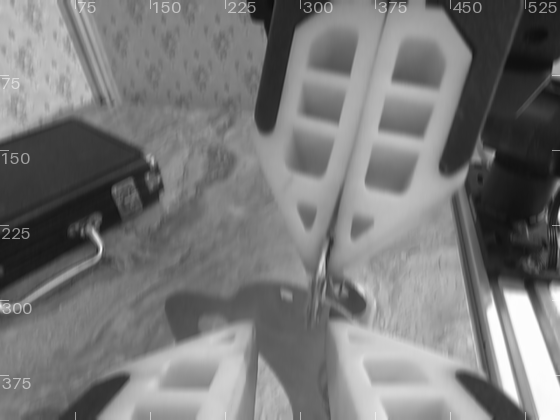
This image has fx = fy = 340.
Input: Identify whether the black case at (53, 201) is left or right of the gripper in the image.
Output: The lateral correction needed for the black case at (53, 201) is to the left.
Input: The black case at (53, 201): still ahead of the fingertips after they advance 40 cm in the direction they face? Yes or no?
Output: No
